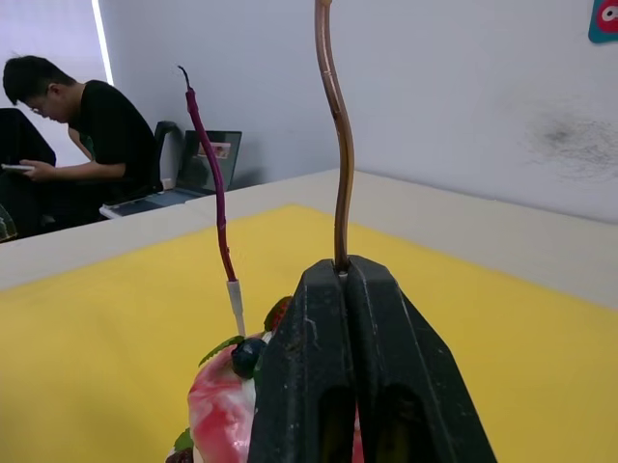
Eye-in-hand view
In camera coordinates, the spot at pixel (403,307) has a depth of 7.1 cm.
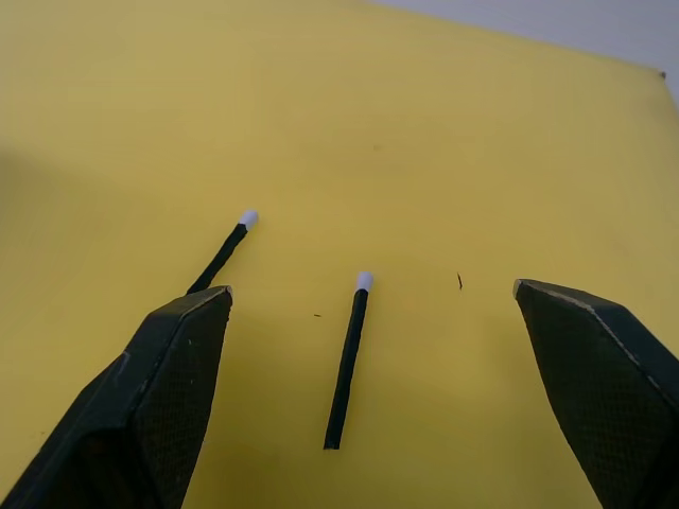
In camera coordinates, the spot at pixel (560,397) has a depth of 8.4 cm.
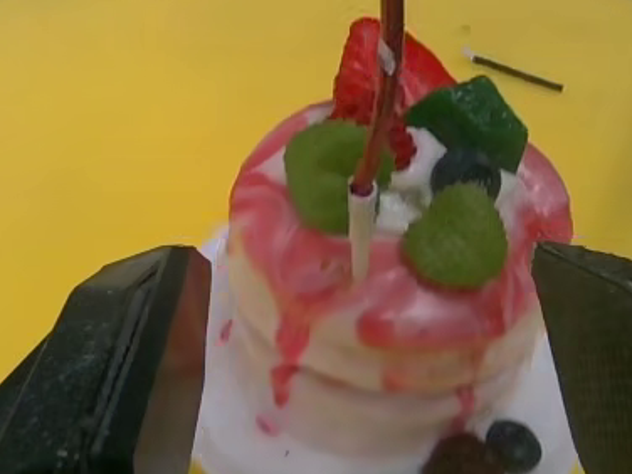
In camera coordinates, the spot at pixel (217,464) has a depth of 15.7 cm.
